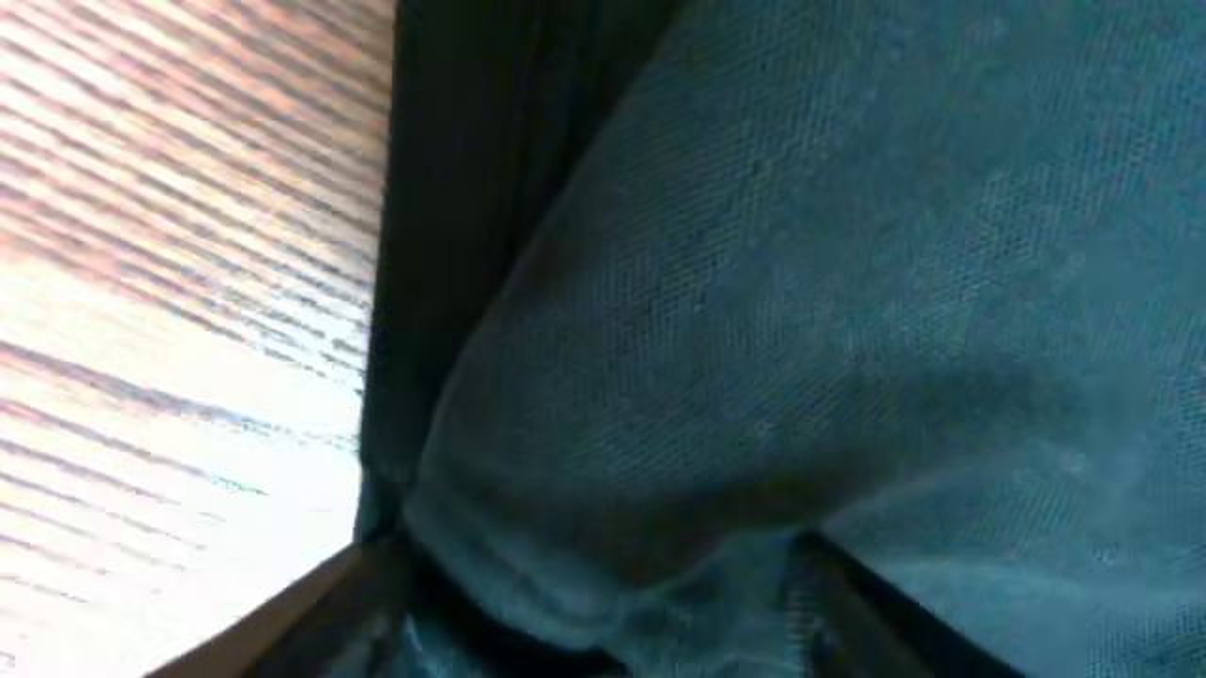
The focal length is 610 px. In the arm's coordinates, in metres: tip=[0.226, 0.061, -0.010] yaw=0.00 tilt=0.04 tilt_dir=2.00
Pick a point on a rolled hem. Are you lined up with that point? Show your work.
Rolled hem: pixel (558, 605)
Going straight down, the gripper lands at: (599, 556)
Error right in the picture ≈ -0.006 m
Error up in the picture ≈ -0.010 m
Picture right, in the arm's axes = (cos(yaw), sin(yaw)) = (cos(0.00), sin(0.00)) = (1.000, 0.000)
Picture up, in the arm's axes = (-sin(yaw), cos(yaw)) = (0.000, 1.000)
Move = error right × picture right + error up × picture up = -0.006 × (1.000, 0.000) + (-0.010) × (0.000, 1.000) = (-0.006, -0.010) m
Goal = tip + move = (0.226, 0.061) + (-0.006, -0.010) = (0.220, 0.051) m
Length of the move = √((-0.006)² + (-0.010)²) = 0.012 m
Lined up (within 0.02 m)? 0.012 < 0.02, so yes
